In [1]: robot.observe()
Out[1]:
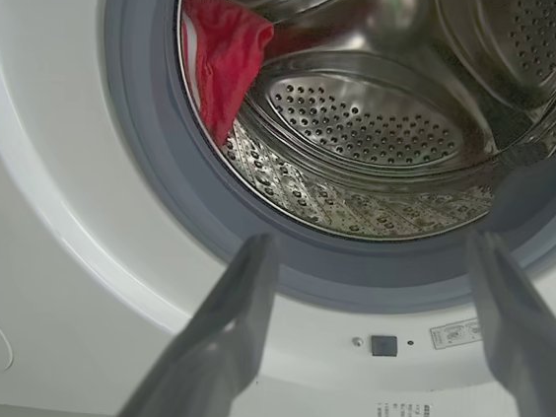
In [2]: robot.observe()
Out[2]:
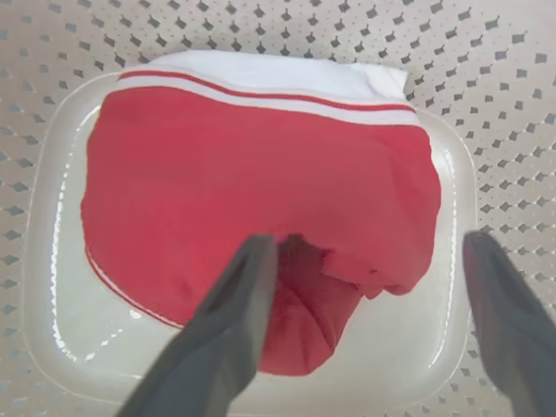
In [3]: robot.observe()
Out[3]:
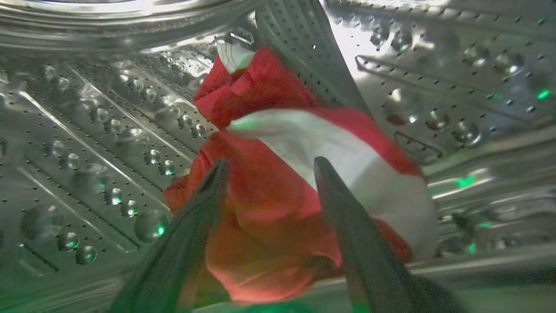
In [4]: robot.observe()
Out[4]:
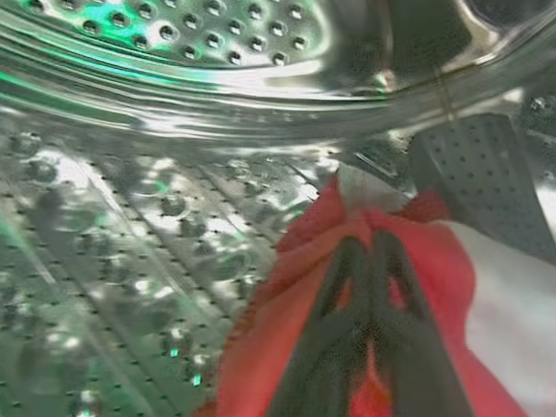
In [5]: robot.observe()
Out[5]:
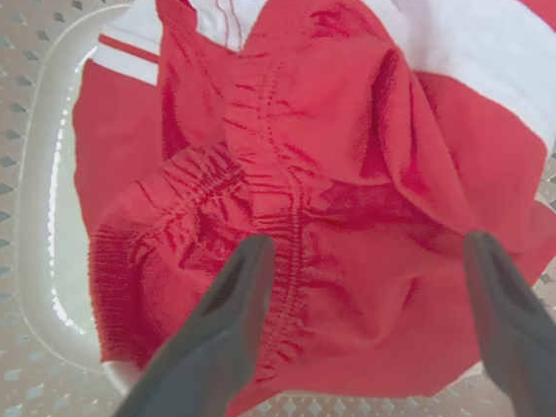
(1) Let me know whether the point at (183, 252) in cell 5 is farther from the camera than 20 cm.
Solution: no
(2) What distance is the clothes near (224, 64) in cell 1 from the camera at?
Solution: 43.6 cm
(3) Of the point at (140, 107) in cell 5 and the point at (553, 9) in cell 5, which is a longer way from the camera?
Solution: the point at (140, 107) in cell 5
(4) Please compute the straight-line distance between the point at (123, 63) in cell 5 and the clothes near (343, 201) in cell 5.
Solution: 11.2 cm
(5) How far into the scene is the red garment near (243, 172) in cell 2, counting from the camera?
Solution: 23.4 cm
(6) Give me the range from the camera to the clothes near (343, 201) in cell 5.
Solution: 15.3 cm
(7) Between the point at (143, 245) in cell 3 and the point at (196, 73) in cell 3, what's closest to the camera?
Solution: the point at (143, 245) in cell 3
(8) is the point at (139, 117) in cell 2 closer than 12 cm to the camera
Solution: no
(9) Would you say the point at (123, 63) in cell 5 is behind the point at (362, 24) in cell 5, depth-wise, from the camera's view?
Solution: yes
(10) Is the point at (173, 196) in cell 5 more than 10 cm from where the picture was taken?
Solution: yes
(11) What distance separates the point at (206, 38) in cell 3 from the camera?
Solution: 25.9 cm
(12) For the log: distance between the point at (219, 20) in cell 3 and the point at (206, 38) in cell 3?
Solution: 2.6 cm
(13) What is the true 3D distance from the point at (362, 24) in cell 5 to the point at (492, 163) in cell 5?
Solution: 6.5 cm
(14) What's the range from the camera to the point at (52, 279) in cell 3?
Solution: 15.3 cm
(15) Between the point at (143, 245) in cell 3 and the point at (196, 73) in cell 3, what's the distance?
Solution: 18.6 cm
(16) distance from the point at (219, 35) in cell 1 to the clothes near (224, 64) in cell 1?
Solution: 2.5 cm
